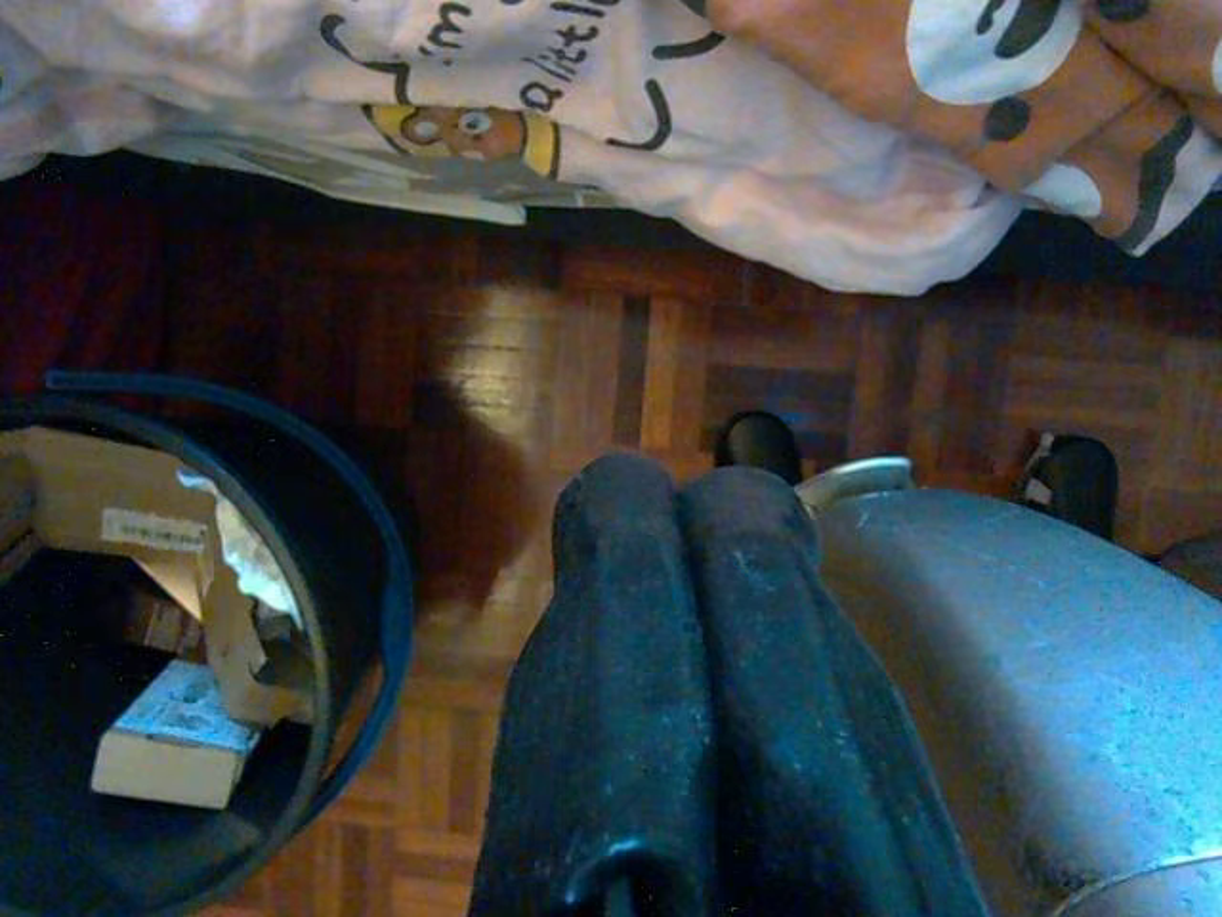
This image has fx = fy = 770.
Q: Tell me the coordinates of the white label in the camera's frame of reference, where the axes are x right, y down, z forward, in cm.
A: (-32.4, 4.6, 51.1)
